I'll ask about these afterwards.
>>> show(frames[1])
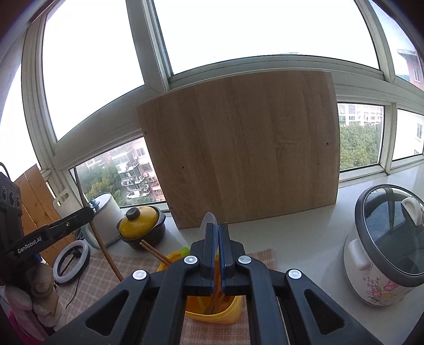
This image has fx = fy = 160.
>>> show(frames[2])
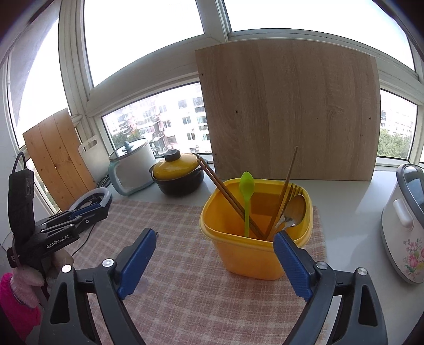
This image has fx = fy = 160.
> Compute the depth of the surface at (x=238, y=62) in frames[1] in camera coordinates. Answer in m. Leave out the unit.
0.361
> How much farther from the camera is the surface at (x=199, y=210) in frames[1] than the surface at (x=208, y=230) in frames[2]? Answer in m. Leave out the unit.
0.301
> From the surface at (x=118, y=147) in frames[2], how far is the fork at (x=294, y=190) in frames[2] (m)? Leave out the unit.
0.851
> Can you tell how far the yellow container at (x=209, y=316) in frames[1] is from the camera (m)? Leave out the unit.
0.160
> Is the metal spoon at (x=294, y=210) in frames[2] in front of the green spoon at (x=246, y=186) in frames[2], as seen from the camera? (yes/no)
Yes
